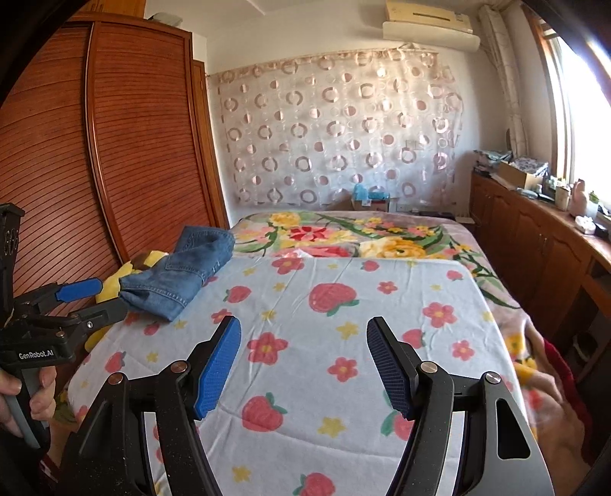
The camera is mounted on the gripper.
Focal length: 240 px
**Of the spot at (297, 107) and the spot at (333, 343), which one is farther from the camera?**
Between the spot at (333, 343) and the spot at (297, 107), the one lying at greater depth is the spot at (297, 107).

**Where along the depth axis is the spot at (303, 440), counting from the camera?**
Along the camera's viewing axis, the spot at (303, 440) is 21.9 centimetres out.

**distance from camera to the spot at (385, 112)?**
Relative to the camera, the spot at (385, 112) sits at a depth of 162.5 centimetres.

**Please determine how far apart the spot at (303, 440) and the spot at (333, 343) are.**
From the spot at (303, 440) to the spot at (333, 343) it is 15.5 centimetres.

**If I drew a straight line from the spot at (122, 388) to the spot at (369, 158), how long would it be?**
The estimated distance from the spot at (369, 158) to the spot at (122, 388) is 213.8 centimetres.

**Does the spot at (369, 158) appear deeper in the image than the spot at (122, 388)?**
yes

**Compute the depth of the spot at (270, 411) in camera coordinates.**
From the viewpoint of this photo, the spot at (270, 411) is 25.6 centimetres away.

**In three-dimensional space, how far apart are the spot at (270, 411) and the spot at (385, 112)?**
As the crow flies, the spot at (270, 411) to the spot at (385, 112) is 209.8 centimetres.

